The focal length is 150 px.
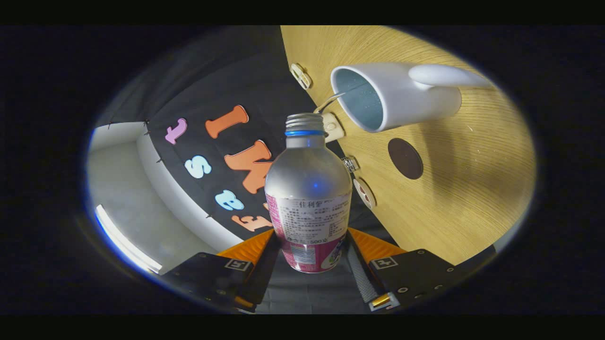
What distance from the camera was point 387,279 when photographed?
5.2 centimetres

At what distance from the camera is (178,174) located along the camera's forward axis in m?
0.75

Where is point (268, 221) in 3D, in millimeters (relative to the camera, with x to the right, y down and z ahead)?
(-257, 359, 1007)

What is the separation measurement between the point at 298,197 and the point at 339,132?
0.39m

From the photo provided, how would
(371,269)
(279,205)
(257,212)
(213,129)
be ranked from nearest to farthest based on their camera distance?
1. (371,269)
2. (279,205)
3. (213,129)
4. (257,212)

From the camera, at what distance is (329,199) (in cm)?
9.2

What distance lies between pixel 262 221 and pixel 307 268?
3.190ft

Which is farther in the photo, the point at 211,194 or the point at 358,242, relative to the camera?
the point at 211,194

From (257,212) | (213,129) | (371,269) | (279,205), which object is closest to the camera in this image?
(371,269)

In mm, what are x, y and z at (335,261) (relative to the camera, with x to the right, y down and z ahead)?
(28, 93, 125)

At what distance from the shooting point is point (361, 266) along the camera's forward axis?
77 mm

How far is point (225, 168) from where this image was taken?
762mm

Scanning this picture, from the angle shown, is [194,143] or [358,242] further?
[194,143]

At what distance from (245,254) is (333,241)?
6.7 centimetres

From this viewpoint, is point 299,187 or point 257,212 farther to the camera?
point 257,212

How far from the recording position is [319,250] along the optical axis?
0.10m

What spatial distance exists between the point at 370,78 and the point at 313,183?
3.04 inches

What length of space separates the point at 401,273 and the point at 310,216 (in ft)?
0.23

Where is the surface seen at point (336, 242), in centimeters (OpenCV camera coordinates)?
(2.4, 5.9, 11.0)

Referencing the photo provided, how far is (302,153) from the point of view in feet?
0.32

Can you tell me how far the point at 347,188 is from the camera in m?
0.10

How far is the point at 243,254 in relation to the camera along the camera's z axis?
90 mm

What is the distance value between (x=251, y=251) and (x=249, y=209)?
921 millimetres
